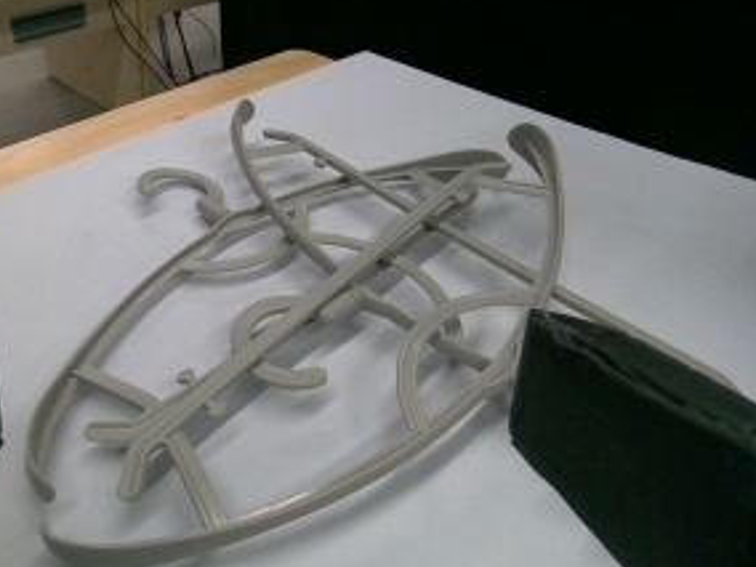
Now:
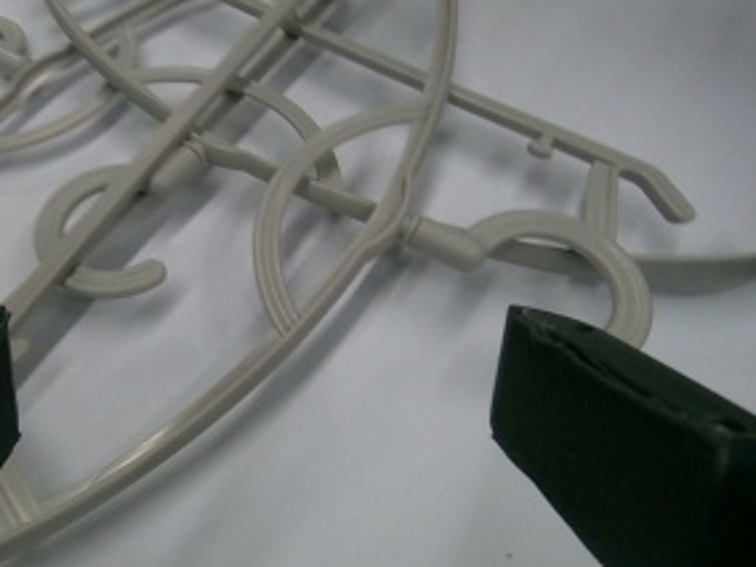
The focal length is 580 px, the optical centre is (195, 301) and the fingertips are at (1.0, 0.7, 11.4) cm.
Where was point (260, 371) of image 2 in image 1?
[394, 460]
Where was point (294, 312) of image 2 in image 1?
[425, 423]
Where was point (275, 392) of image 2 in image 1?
[399, 483]
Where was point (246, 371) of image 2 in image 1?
[385, 458]
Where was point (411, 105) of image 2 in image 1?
[521, 293]
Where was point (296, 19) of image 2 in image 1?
[433, 217]
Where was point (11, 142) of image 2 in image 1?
[211, 266]
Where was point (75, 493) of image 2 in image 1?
[250, 516]
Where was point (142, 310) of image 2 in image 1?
[301, 403]
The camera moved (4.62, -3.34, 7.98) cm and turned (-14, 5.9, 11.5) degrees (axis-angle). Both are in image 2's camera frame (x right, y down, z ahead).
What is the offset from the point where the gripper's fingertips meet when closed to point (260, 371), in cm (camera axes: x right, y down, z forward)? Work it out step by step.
Same point in image 1: (394, 460)
Lens distortion: small
Corrected for the turn = (394, 460) rotated by (14, -5.9, -11.5) degrees = (337, 279)
Parallax in y = 279 - 371 = -92 px
Pixels from centre = 279 - 301 = -22 px
Depth = (focal length * move down - pixels from centre * move ahead) / parallax = (580 * (-3.34) - (-22) * 7.98) / (-92) = (-1937.2 - (-175.56)) / (-92) = -1761.64 / (-92) = 19.1 cm
Right of the camera = (x - centre x) * depth / focal length = (260 - 195) * 19.1 / 580 = 2.1 cm
Down from the camera = (y - centre y) * depth / focal length = (371 - 301) * 19.1 / 580 = 2.3 cm
From the fingertips = (right, down, depth) - fingertips = (2.1, 2.3, 19.1) - (1.0, 0.7, 11.4) = (1.1, 1.6, 7.7) cm
Between the fingers? no
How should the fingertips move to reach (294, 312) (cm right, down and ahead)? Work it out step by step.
Same point in image 1: (425, 423)
Lens distortion: small
Corrected for the turn = (425, 423) rotated by (14, -5.9, -11.5) degrees = (361, 239)
Parallax in y = 239 - 312 = -73 px
Pixels from centre = 239 - 301 = -62 px
Depth = (focal length * move down - pixels from centre * move ahead) / parallax = (580 * (-3.34) - (-62) * 7.98) / (-73) = (-1937.2 - (-494.76)) / (-73) = -1442.44 / (-73) = 19.8 cm
Right of the camera = (x - centre x) * depth / focal length = (294 - 195) * 19.8 / 580 = 3.4 cm
Down from the camera = (y - centre y) * depth / focal length = (312 - 301) * 19.8 / 580 = 0.4 cm
From the fingertips = (right, down, depth) - fingertips = (3.4, 0.4, 19.8) - (1.0, 0.7, 11.4) = (2.4, -0.3, 8.4) cm
Between the fingers? no
